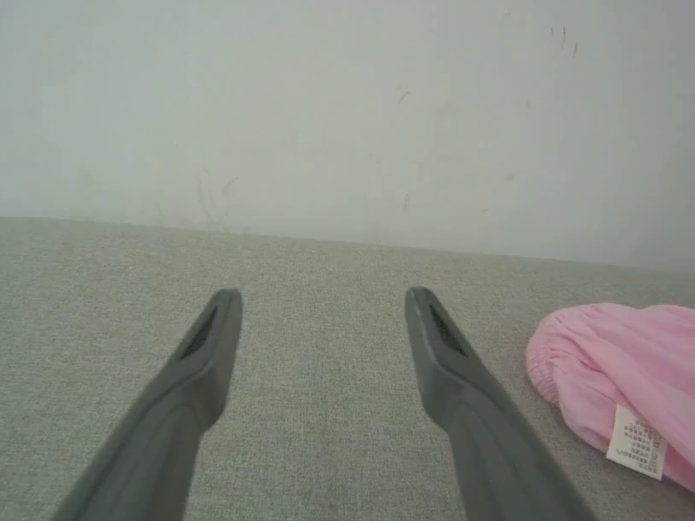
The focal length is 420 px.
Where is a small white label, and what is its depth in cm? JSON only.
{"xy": [638, 444], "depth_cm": 19.4}
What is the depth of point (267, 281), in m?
0.327
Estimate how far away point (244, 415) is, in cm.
21.3
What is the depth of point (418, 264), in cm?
38.1
